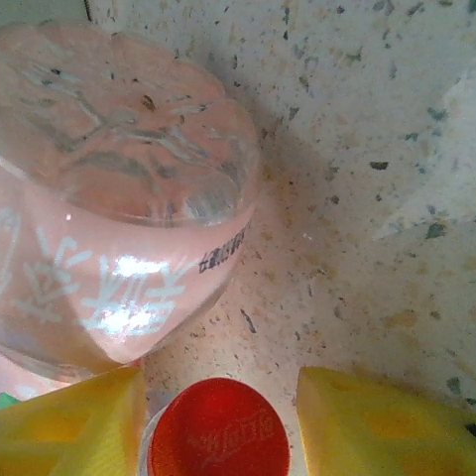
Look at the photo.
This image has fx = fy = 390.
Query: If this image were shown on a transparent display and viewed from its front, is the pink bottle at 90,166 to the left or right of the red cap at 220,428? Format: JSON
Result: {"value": "left"}
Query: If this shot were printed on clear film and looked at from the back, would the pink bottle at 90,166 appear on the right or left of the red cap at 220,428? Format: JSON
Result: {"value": "right"}
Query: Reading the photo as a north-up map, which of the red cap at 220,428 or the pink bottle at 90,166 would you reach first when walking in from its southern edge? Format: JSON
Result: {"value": "the red cap"}
